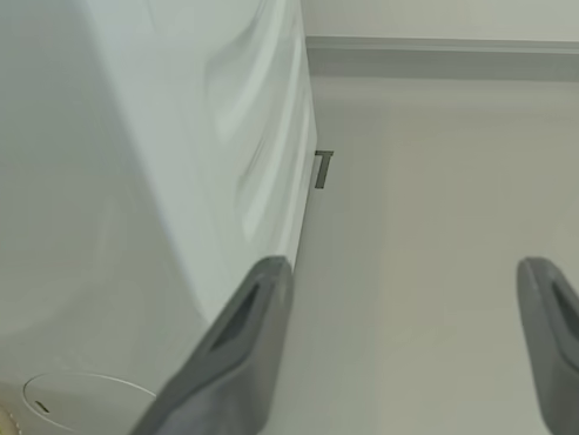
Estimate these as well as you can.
[request] Going by depth from the camera, is the surface at x=98, y=51 the nearer one relative to the surface at x=382, y=102? (yes/no)
[reply] yes
[request] Depth reading at the washing machine @ x=100, y=93?
[reply] roughly 249 mm
[request] Camera-to-surface at x=518, y=383 range?
[reply] roughly 495 mm
[request] Pick the nearer of the surface at x=383, y=167 and the surface at x=159, y=194.
[reply] the surface at x=159, y=194
[request] Tell which is farther away: the surface at x=450, y=414 or the surface at x=572, y=104.
[reply] the surface at x=572, y=104
